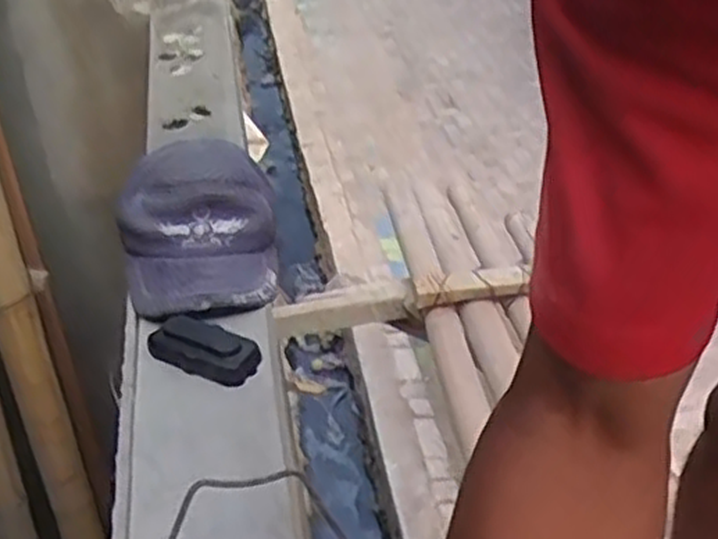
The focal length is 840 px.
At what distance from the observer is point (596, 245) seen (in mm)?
307

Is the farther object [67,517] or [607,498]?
[67,517]

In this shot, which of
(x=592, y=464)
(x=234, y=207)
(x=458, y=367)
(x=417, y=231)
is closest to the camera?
(x=592, y=464)

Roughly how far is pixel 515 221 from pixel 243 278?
1.02 m

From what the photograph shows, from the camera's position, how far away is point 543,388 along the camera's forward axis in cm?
35.0

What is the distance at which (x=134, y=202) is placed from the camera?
869mm

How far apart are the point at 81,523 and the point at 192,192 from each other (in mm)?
1222

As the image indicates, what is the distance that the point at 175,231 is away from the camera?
86.2 cm

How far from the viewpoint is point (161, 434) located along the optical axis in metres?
0.72

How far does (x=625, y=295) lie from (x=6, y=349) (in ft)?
4.93

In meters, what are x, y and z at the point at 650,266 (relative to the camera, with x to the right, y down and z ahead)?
(0.103, -0.001, 0.299)

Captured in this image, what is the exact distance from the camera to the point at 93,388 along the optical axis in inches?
71.31

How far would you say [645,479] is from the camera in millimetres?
344

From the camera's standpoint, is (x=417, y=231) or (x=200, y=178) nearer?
(x=200, y=178)

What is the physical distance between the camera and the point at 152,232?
33.65 inches

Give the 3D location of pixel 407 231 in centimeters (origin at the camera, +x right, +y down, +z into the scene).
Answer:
(9.7, -7.6, 167.9)

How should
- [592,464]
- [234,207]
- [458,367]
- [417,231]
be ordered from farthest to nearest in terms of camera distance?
[417,231] → [458,367] → [234,207] → [592,464]

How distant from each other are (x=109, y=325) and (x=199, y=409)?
1.12 meters

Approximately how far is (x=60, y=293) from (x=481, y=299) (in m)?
0.79

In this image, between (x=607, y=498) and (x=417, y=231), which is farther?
(x=417, y=231)

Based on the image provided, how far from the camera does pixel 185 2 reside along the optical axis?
147.9 cm

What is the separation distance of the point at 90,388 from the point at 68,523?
0.29m

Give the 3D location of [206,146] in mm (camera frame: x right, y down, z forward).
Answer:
(-166, -134, 914)
